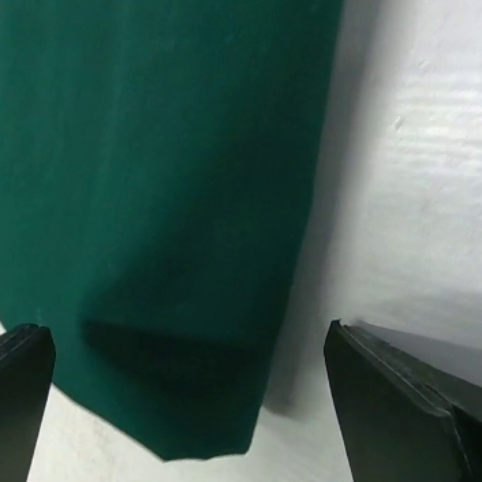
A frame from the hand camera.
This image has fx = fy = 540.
Q1. what sideways move puts the gripper in line with the green cloth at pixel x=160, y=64 in inches? Reply in plain English.
A1. I'd say 0.2 inches to the left.

Q2. What's the approach distance from the fingertips to the green cloth in inches? Reply in plain English.
A2. About 1.8 inches, forward only.

